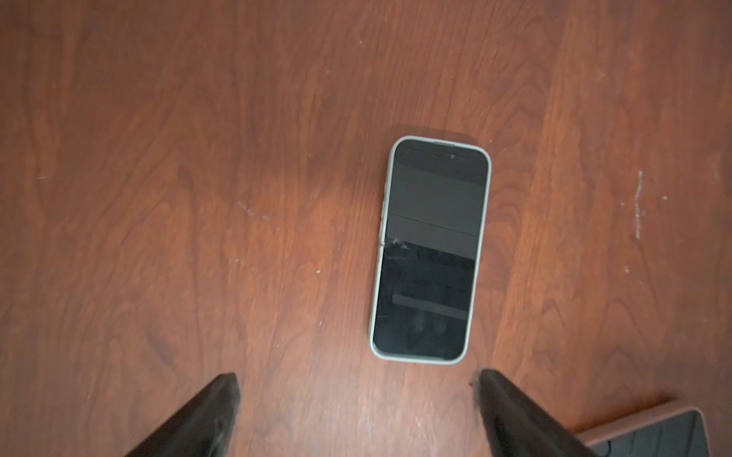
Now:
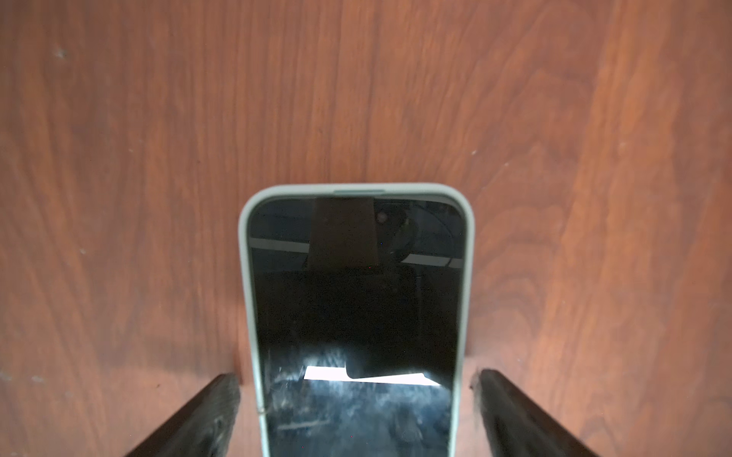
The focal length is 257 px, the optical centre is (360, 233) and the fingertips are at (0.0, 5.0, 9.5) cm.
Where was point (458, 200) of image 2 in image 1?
[485, 154]
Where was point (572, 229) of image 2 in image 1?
[535, 185]
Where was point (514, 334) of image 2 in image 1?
[507, 237]
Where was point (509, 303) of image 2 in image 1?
[504, 218]
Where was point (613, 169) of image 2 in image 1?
[553, 160]
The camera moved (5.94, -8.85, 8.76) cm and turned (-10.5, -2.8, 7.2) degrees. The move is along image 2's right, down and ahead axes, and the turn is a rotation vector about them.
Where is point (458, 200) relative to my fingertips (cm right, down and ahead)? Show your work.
Match in image 1: (485, 154)
Lens distortion: small, but non-square pixels can throw off triangulation
Depth by eye ≈ 8.7 cm
Right of the camera = (x - centre x) · depth / focal length = (458 - 360) · 8.7 / 257 = 3.3 cm
Down from the camera = (y - centre y) · depth / focal length = (200 - 233) · 8.7 / 257 = -1.1 cm
From the fingertips = (right, down, depth) - fingertips = (3.3, -1.1, 8.7) - (0.0, 5.0, 9.5) = (3.3, -6.1, -0.8) cm
Would closing now pinch that exact spot? no
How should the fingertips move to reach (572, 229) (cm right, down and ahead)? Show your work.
Match in image 1: (535, 185)
Lens distortion: small
Without the rotation = (535, 185) rotated by (10.5, 2.8, -7.2) degrees = (555, 106)
Parallax in y = 106 - 229 = -123 px
Pixels from centre = 106 - 233 = -127 px
Depth = (focal length · move down - pixels from centre · move ahead) / parallax = (257 · (-8.85) - (-127) · 8.76) / (-123) = (-2274.45 - (-1112.52)) / (-123) = -1161.93 / (-123) = 9.4 cm
Right of the camera = (x - centre x) · depth / focal length = (572 - 360) · 9.4 / 257 = 7.8 cm
Down from the camera = (y - centre y) · depth / focal length = (229 - 233) · 9.4 / 257 = -0.1 cm
From the fingertips = (right, down, depth) - fingertips = (7.8, -0.1, 9.4) - (0.0, 5.0, 9.5) = (7.8, -5.1, -0.1) cm
Would closing now pinch that exact spot? no
